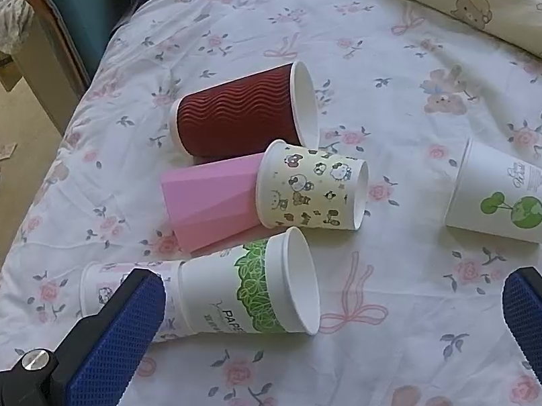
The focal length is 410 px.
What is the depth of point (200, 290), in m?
0.239
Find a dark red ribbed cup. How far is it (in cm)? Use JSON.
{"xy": [242, 117], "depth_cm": 34.5}
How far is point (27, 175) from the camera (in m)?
1.172
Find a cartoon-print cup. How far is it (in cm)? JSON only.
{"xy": [313, 194], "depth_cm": 28.8}
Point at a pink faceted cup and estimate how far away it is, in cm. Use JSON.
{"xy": [209, 205], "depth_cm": 29.5}
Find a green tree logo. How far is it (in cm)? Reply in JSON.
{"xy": [496, 201], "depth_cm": 26.7}
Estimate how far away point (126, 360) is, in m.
0.084
